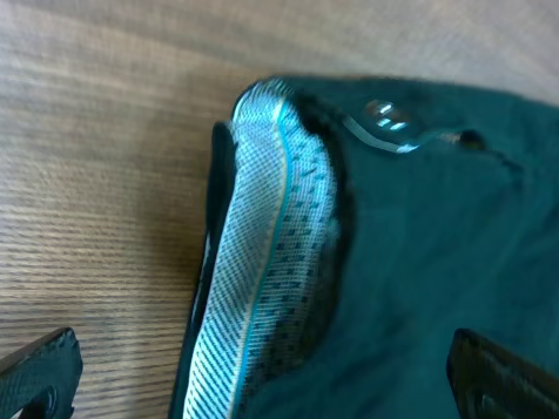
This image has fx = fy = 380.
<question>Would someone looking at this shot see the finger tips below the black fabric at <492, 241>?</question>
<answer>Yes.</answer>
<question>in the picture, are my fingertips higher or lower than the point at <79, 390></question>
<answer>Higher.</answer>
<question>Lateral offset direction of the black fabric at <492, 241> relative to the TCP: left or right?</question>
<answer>Right.</answer>
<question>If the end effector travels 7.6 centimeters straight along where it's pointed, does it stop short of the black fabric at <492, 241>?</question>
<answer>Yes.</answer>
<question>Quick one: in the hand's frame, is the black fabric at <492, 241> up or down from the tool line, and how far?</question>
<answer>Down: 4.3 centimeters.</answer>
